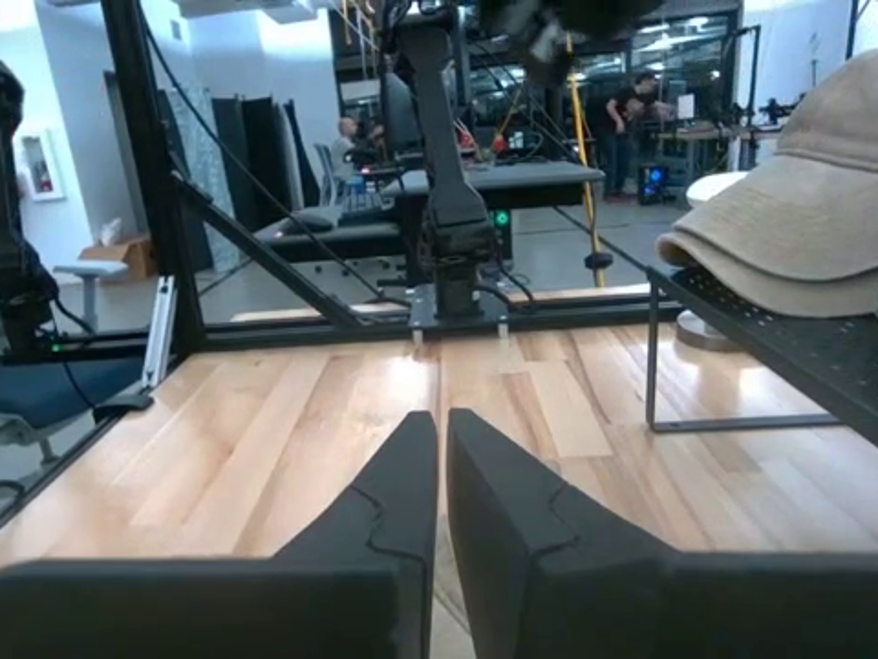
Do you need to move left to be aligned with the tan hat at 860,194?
no
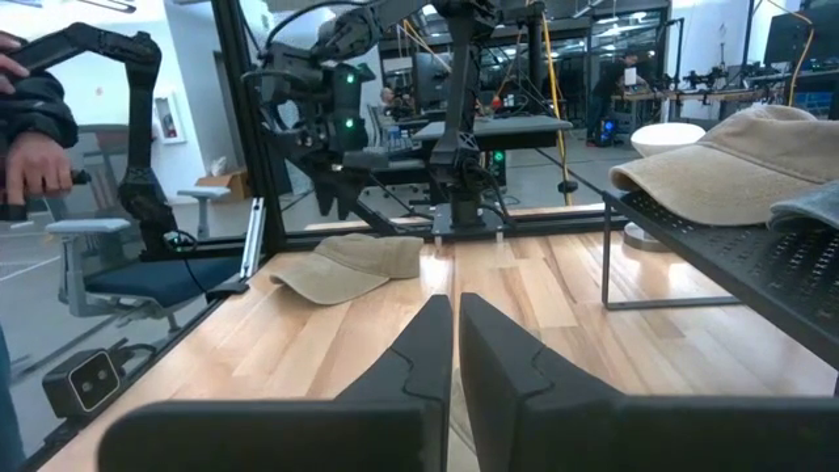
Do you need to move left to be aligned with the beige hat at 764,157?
no
